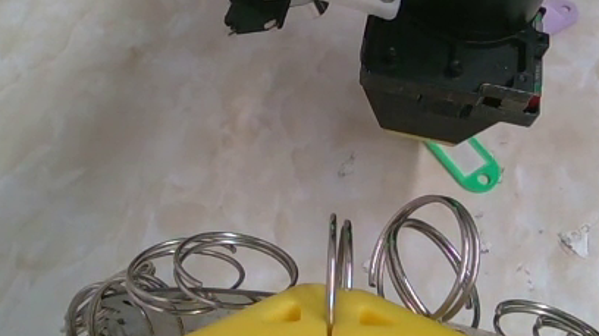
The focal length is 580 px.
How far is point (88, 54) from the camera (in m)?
0.357
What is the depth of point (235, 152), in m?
0.311
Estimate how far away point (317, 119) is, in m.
0.319
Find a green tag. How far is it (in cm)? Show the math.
Pixel: (465, 166)
Endpoints: (449, 174), (482, 145)
Span in the image = √((482 − 449)² + (174 − 145)²) = 44 px
Real span ≈ 2.3 cm
Depth = focal length × real span ÷ span in the image = 580 × 2.3 ÷ 44 = 30.3 cm
